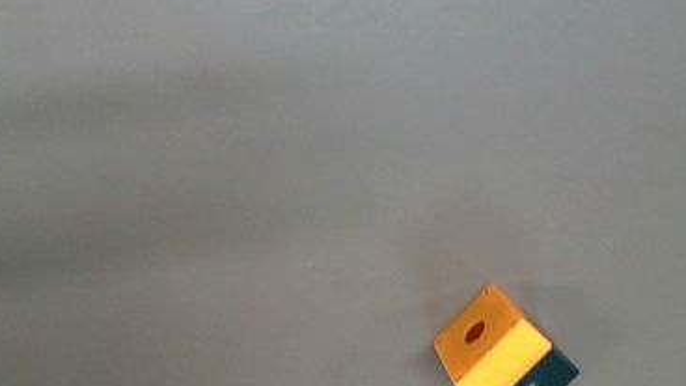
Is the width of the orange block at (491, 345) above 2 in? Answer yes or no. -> Yes
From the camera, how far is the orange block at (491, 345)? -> Approx. 53.3 cm
